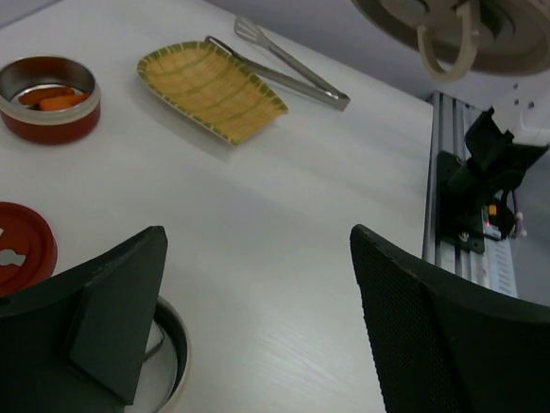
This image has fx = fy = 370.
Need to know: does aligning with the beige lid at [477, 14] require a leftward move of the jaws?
nope
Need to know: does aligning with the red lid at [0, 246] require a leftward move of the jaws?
yep
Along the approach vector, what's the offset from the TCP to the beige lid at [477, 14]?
8.4 cm
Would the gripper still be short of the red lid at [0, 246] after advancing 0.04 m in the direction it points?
yep
